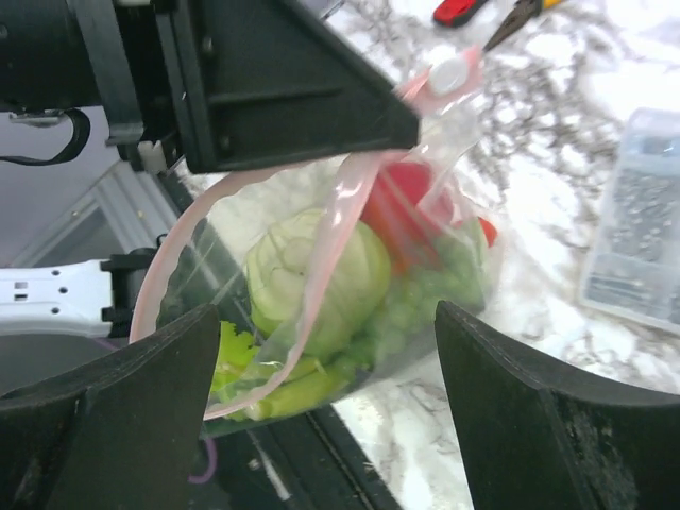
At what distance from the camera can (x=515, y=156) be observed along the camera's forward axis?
18.12 inches

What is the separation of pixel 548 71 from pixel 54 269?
0.548 metres

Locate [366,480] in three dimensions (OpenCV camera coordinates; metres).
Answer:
(0.023, 0.225, 0.417)

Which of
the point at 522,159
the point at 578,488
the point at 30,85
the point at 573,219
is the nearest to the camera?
the point at 578,488

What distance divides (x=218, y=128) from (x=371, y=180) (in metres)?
0.062

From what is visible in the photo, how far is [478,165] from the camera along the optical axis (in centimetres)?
47.0

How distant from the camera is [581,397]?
65 mm

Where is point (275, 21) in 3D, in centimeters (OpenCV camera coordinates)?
(-2.2, -7.7, 13.5)

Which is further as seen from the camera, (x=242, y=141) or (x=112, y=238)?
(x=112, y=238)

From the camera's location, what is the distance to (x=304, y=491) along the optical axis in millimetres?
430

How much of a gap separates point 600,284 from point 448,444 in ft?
0.692

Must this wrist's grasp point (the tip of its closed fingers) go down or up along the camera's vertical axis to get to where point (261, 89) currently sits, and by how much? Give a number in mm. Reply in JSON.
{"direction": "up", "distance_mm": 77}

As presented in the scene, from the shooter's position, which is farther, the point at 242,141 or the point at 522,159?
the point at 522,159

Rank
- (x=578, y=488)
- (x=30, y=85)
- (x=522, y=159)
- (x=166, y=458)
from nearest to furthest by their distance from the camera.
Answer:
(x=578, y=488), (x=166, y=458), (x=30, y=85), (x=522, y=159)

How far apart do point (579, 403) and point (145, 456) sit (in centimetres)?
8.8

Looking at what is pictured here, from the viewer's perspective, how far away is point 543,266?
1.385ft

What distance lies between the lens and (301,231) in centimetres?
24.7

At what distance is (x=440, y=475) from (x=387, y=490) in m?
0.055

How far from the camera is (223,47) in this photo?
0.441ft

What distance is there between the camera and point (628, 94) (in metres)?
0.444

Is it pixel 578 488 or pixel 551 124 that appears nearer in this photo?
pixel 578 488

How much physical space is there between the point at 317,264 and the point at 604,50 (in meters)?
0.481

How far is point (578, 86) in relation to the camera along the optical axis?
1.514 ft

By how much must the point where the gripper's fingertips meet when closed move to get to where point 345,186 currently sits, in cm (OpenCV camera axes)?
(0.7, -4.8, 2.0)

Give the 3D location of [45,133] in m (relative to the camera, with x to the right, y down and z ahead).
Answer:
(-0.387, -0.161, 0.535)

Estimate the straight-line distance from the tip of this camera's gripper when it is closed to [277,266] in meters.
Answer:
0.101

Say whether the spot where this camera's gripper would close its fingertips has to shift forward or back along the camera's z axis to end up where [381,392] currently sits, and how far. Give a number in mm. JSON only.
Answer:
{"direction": "forward", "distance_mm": 285}
